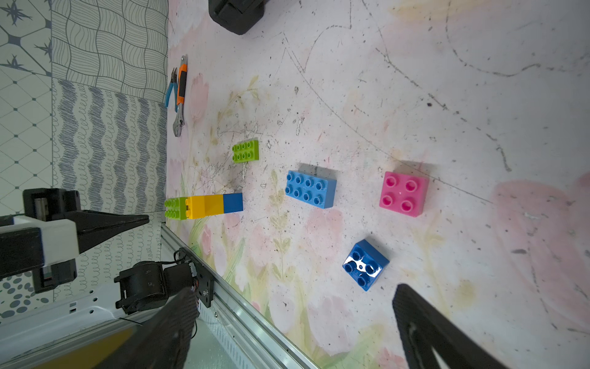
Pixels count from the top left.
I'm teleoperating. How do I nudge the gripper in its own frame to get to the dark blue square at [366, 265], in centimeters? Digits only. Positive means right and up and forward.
(7.1, -7.0, 8.3)
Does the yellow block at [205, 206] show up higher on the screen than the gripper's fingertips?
yes
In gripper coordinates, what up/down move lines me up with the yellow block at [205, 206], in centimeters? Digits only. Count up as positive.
-8.8
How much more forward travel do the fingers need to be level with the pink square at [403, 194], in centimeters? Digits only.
9.3
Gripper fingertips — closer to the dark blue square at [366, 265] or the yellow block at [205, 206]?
dark blue square
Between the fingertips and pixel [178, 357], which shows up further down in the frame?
pixel [178, 357]
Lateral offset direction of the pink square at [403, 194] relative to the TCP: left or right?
right
